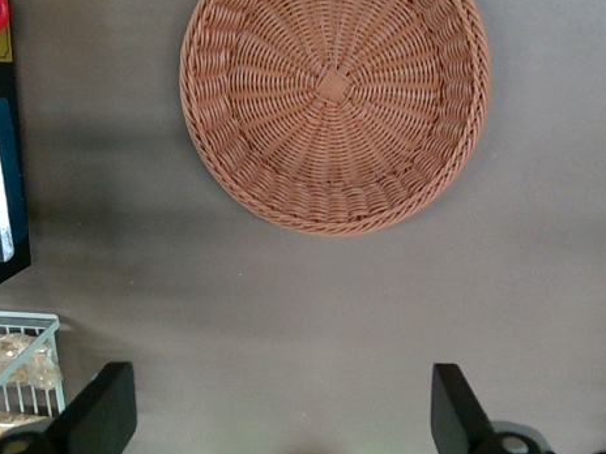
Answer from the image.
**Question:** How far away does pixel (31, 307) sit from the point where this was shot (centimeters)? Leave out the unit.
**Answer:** 65.9

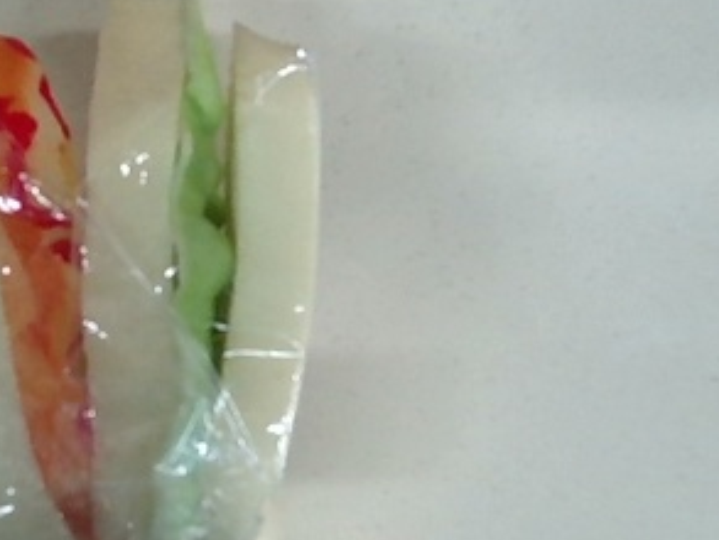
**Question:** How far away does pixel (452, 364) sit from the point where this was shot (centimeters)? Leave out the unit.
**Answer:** 19.6

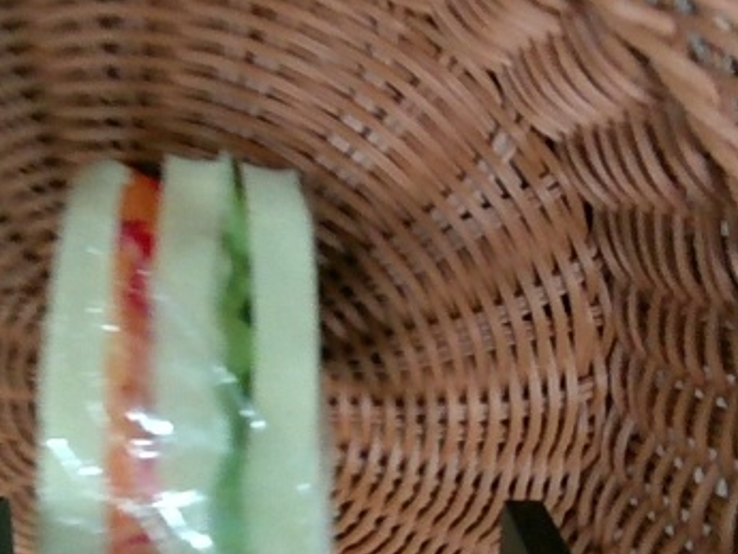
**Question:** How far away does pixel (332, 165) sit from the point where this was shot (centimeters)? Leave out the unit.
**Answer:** 17.9

